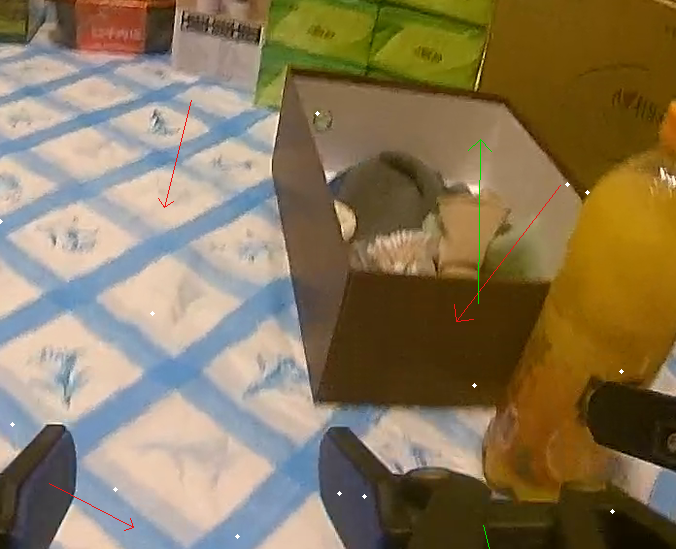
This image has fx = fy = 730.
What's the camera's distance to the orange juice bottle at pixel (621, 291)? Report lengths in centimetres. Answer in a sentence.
From where the picture was taken, the orange juice bottle at pixel (621, 291) is about 37.3 centimeters away.
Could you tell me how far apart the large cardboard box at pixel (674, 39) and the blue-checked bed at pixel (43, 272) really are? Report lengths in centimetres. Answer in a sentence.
The real-world distance between the large cardboard box at pixel (674, 39) and the blue-checked bed at pixel (43, 272) is approximately 65.3 centimeters.
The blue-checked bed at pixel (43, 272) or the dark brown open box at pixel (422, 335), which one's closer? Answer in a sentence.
Between the dark brown open box at pixel (422, 335) and the blue-checked bed at pixel (43, 272), the lens is nearest to the dark brown open box.
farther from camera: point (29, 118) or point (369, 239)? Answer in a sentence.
Looking at point (29, 118) and point (369, 239), the one further back is point (29, 118).
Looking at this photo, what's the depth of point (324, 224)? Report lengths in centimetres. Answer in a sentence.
Judging by eye, point (324, 224) is 50.8 centimeters from the camera.
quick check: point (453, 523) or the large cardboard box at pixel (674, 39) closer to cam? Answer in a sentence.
In the depth comparison of point (453, 523) and the large cardboard box at pixel (674, 39), the closer one is point (453, 523).
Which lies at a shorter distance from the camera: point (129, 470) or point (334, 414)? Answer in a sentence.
Looking at point (129, 470) and point (334, 414), what sits nearer the lens is point (129, 470).
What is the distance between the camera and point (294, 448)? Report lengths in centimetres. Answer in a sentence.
Seen from the camera, point (294, 448) lies at a depth of 46.8 centimeters.
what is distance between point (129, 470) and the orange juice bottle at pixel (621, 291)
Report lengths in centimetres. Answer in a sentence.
The 3D distance between point (129, 470) and the orange juice bottle at pixel (621, 291) comes to 30.6 centimeters.
